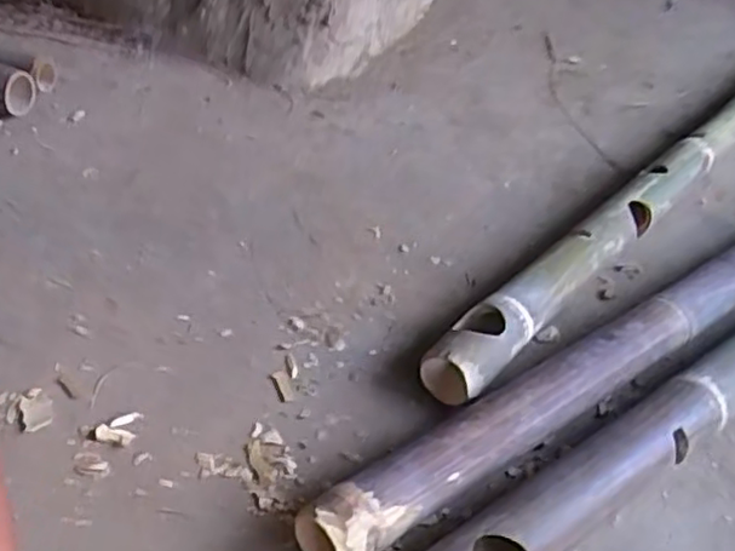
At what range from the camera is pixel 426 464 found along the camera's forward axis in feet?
1.96

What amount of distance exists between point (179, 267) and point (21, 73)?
38.3cm

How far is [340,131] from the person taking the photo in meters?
1.12

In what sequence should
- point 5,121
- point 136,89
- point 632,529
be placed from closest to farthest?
point 632,529, point 5,121, point 136,89

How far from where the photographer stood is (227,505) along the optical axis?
0.61 m

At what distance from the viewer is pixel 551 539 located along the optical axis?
0.57 m

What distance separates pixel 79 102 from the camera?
3.512ft

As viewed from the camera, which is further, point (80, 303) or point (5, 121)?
point (5, 121)

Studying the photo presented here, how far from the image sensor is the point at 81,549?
565 mm

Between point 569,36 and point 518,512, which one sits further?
point 569,36

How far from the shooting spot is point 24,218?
0.83 m

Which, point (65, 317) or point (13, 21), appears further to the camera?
point (13, 21)

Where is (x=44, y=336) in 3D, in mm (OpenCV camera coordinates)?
(-304, 57, 715)

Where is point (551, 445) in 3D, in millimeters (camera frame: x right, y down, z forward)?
(163, 151, 693)

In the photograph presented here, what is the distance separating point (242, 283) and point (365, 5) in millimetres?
561

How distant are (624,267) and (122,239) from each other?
583 mm

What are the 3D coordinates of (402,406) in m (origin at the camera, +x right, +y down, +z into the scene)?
(0.032, 0.121, 0.714)

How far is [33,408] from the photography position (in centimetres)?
64.5

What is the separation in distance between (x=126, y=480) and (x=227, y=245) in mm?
327

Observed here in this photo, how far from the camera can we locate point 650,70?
4.252 ft

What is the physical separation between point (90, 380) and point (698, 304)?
60.0 centimetres

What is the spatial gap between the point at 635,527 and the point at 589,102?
2.619 feet

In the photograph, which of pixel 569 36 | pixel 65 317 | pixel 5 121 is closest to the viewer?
pixel 65 317
